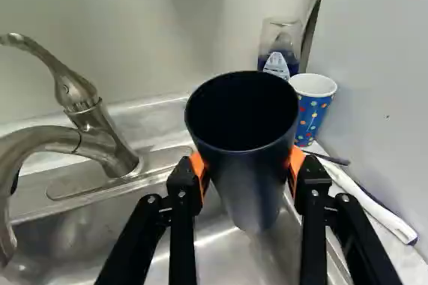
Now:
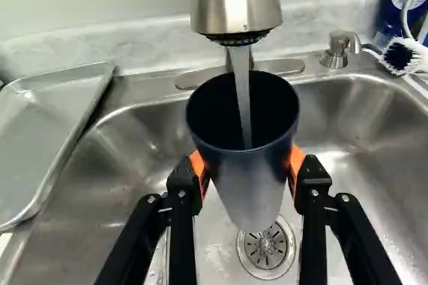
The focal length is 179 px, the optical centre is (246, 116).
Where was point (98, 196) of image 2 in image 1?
out of view
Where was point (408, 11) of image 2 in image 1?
hidden
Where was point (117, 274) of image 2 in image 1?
on the gripper
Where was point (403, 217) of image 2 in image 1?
out of view
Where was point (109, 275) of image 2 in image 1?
on the gripper
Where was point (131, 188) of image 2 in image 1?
out of view
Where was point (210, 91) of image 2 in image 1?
moved
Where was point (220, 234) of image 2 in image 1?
out of view
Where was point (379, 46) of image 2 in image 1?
hidden
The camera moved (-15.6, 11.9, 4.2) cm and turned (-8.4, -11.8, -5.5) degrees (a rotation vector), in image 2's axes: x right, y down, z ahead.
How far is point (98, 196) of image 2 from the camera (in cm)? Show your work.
In image 1: out of view, so can't triangulate
Depth by eye ~ 27.8 cm
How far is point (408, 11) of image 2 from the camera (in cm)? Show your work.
In image 1: hidden, so can't triangulate
Depth by eye ~ 32.7 cm
